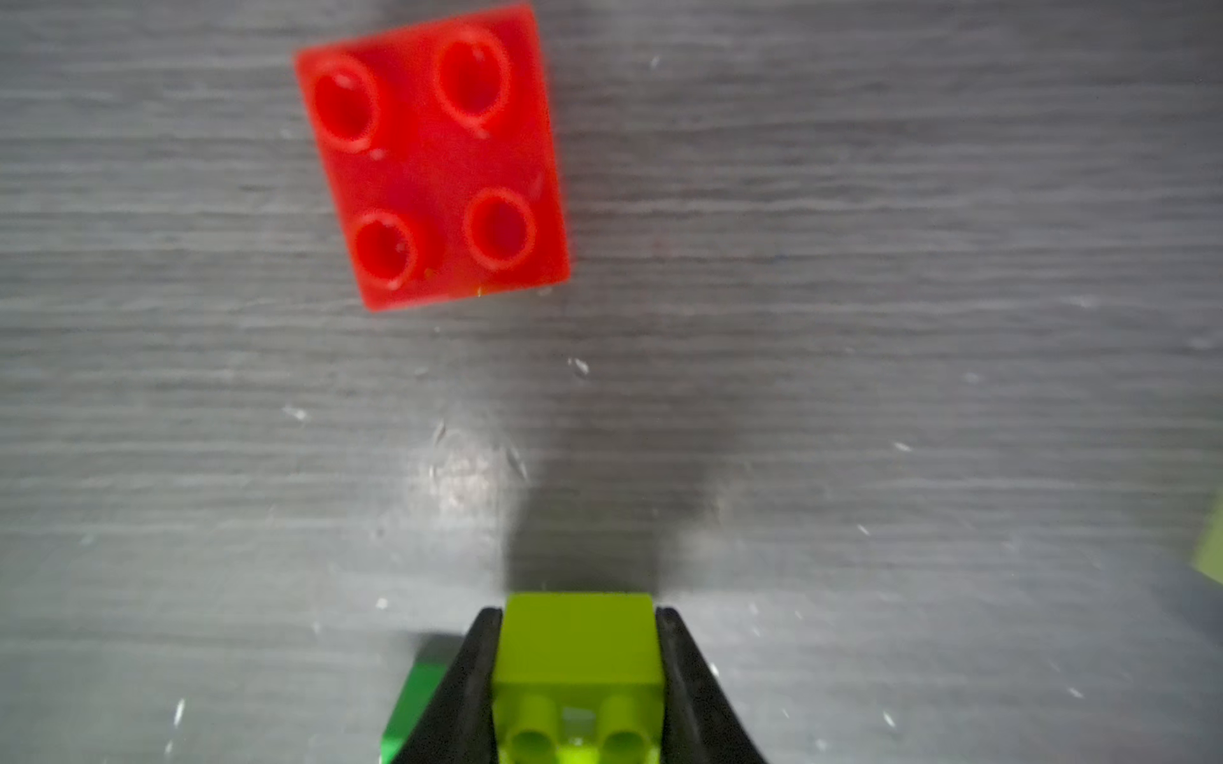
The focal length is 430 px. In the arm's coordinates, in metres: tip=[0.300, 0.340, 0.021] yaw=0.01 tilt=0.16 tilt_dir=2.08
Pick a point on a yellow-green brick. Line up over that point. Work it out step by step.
Yellow-green brick: pixel (578, 649)
Where the gripper would land: (593, 629)
Offset right in the image ~ -0.002 m
Offset up in the image ~ 0.010 m (as if seen from straight overhead; perspective puts the point's pixel below the landing spot)
Image right, in the arm's axes = (cos(yaw), sin(yaw)) = (cos(0.01), sin(0.01)) = (1.000, 0.010)
Image up, in the arm's axes = (-sin(yaw), cos(yaw)) = (-0.010, 1.000)
Move = offset right * image right + offset up * image up = -0.002 * (1.000, 0.010) + 0.010 * (-0.010, 1.000) = (-0.002, 0.010) m
New position = tip + move = (0.300, 0.340) + (-0.002, 0.010) = (0.298, 0.350) m
Length of the move = sqrt((-0.002)**2 + 0.010**2) = 0.010 m
Lined up already (within 0.02 m)? 0.010 < 0.02, so yes
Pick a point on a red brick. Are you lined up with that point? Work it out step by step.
Red brick: pixel (434, 155)
Where the gripper would land: (593, 629)
Offset right in the image ~ -0.021 m
Offset up in the image ~ 0.087 m
Image right, in the arm's axes = (cos(yaw), sin(yaw)) = (cos(0.01), sin(0.01)) = (1.000, 0.010)
Image up, in the arm's axes = (-sin(yaw), cos(yaw)) = (-0.010, 1.000)
Move = offset right * image right + offset up * image up = -0.021 * (1.000, 0.010) + 0.087 * (-0.010, 1.000) = (-0.022, 0.087) m
New position = tip + move = (0.300, 0.340) + (-0.022, 0.087) = (0.278, 0.427) m
Length of the move = sqrt((-0.022)**2 + 0.087**2) = 0.090 m
Lined up (within 0.02 m)? 0.090 >= 0.02, so no
